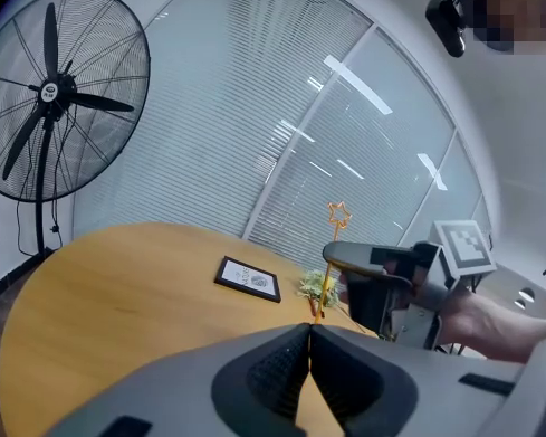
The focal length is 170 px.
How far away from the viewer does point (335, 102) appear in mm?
828

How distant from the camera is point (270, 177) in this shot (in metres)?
0.885

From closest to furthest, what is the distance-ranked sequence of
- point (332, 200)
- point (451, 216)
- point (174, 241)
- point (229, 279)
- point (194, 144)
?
point (229, 279), point (174, 241), point (194, 144), point (332, 200), point (451, 216)

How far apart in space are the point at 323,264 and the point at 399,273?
3.171ft

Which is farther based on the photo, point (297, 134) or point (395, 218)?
point (395, 218)

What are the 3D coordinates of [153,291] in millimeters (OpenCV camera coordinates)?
(-264, 145, 318)

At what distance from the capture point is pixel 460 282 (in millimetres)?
101

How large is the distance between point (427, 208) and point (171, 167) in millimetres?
1786

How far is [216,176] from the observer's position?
856mm

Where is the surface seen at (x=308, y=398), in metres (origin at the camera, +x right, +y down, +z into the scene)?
(0.051, 0.338, 0.208)

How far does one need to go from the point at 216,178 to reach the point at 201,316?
68.9 cm

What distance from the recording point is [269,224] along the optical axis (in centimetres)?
95.1

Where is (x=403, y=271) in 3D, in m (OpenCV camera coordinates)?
(0.133, 0.052, 0.135)

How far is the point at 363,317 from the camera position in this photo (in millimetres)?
168

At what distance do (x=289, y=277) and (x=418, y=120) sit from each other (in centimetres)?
138.7

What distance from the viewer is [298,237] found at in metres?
0.988

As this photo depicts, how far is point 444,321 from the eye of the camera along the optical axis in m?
0.099

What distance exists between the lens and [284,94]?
2.611 feet

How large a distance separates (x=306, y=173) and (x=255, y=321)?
0.770m

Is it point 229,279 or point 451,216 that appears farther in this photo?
point 451,216

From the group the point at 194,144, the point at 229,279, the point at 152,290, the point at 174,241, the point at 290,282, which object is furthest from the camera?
the point at 194,144

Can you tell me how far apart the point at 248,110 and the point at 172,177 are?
49.5 centimetres

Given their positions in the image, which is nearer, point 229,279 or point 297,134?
point 229,279
